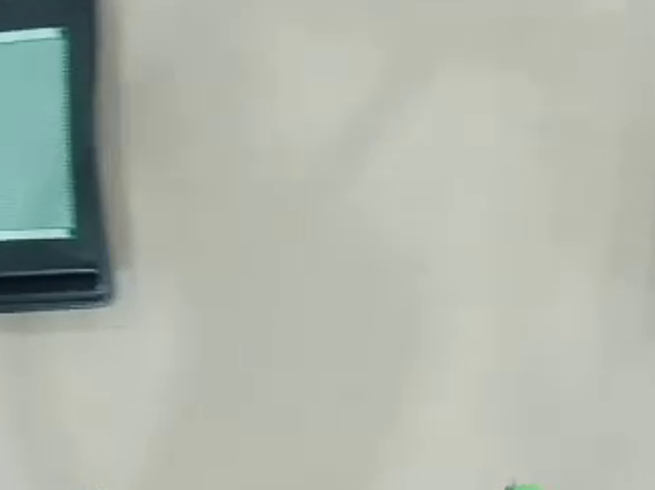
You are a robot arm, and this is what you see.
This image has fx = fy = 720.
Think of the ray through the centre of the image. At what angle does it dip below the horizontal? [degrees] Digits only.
76
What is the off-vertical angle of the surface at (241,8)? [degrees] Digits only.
90
